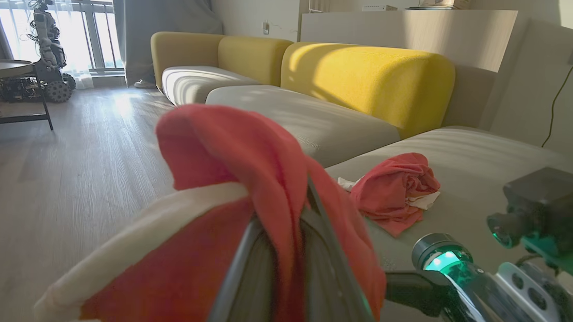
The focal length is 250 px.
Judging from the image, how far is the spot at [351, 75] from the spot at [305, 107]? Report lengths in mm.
370 millimeters
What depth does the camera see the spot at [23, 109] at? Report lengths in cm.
220.8 centimeters
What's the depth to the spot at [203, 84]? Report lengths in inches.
70.7 inches
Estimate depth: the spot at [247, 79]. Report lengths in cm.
201.7 centimeters
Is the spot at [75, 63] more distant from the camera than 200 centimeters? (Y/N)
Y
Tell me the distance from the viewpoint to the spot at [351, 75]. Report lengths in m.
1.367 meters
